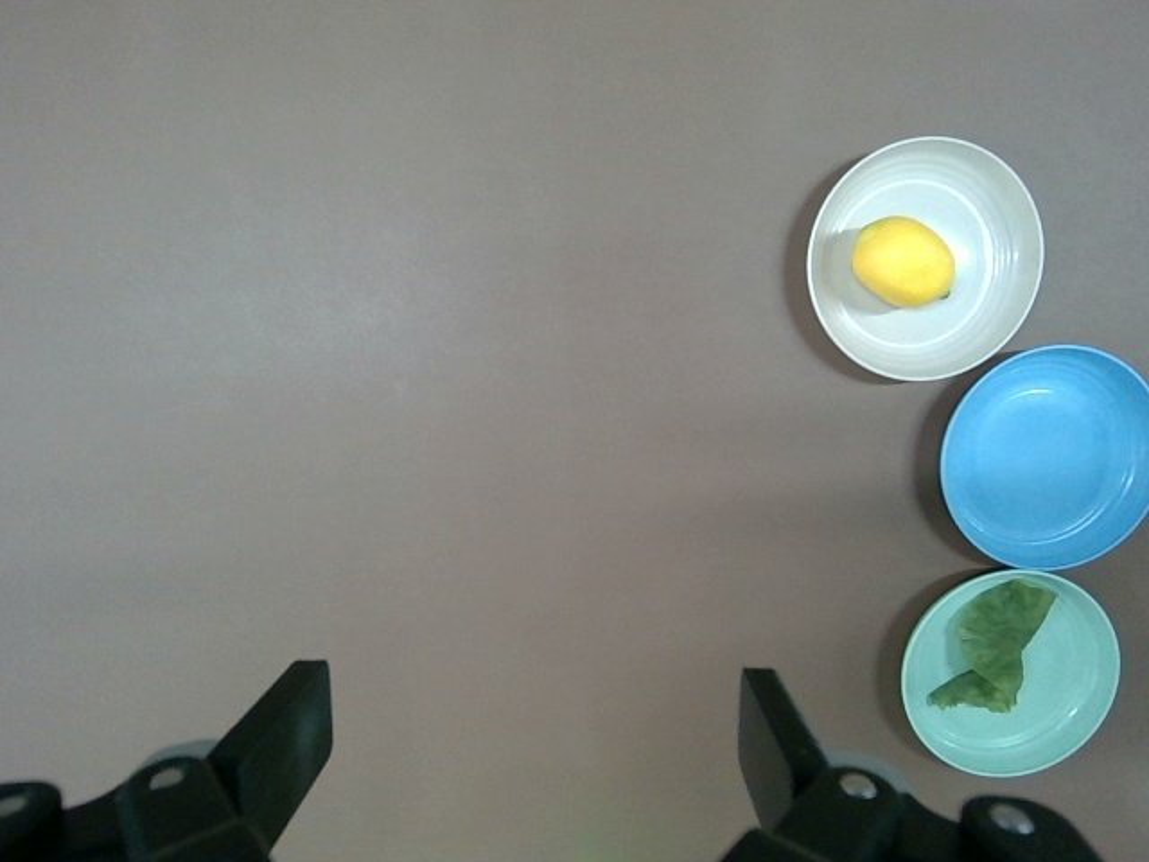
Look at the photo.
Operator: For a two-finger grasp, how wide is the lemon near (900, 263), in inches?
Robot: 3.2 in.
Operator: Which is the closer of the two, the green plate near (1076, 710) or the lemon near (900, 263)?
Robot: The lemon.
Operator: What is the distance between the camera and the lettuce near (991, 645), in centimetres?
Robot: 62.8 cm.
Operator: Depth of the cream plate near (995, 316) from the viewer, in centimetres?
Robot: 58.5 cm.
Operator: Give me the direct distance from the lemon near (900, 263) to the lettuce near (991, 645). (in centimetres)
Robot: 36.1 cm.
